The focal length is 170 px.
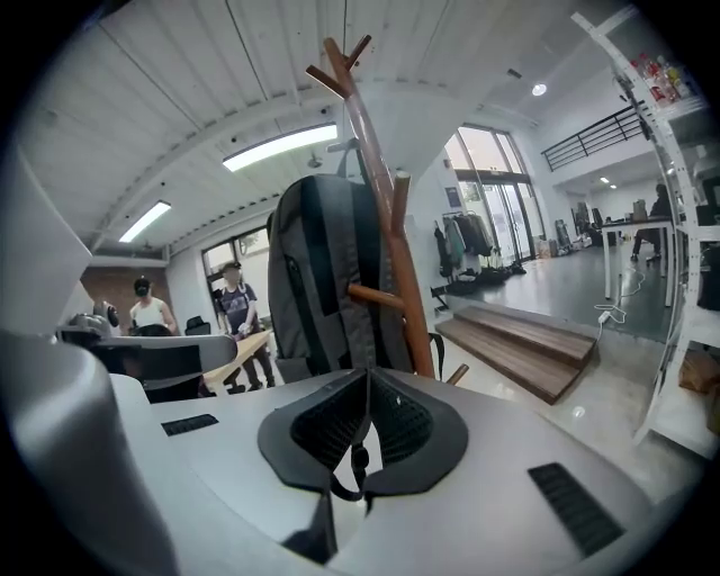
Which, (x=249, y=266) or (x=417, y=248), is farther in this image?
(x=249, y=266)

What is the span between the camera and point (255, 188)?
87.30 inches

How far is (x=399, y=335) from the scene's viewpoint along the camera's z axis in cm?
30.0

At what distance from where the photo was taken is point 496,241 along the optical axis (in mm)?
3539

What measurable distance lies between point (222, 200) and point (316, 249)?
3.325 meters

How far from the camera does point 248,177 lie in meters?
1.875

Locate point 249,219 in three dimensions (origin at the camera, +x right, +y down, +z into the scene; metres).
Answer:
(-2.341, -1.316, 2.776)

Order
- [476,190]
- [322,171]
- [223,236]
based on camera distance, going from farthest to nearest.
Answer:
[476,190] → [223,236] → [322,171]

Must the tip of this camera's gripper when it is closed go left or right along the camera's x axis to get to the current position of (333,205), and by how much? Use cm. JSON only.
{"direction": "left", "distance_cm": 4.2}

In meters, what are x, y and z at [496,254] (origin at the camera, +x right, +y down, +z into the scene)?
(2.904, -0.746, 3.319)

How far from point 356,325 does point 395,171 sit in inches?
138.65

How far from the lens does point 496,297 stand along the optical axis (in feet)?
6.950

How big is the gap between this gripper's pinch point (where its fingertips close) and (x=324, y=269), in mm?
144

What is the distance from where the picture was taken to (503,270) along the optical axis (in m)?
3.001

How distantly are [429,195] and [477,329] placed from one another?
2.623m

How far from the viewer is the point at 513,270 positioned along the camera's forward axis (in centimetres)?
297.2

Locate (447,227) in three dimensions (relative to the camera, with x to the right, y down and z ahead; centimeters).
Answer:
(139.9, -107.5, 281.4)

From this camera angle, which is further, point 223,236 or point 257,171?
point 223,236

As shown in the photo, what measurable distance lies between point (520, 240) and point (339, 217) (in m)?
5.365

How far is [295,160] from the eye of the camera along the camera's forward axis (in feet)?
6.334

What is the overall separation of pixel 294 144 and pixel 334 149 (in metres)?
1.636

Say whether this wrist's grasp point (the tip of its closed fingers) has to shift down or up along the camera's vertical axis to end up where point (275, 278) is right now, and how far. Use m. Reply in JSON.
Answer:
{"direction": "up", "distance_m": 0.064}

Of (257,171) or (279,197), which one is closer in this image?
(257,171)

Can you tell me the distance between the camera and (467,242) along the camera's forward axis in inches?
108.57

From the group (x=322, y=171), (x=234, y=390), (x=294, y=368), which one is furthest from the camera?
(x=322, y=171)

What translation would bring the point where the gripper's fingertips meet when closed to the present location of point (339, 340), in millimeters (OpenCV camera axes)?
(-34, 19, 116)

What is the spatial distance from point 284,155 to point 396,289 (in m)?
2.570
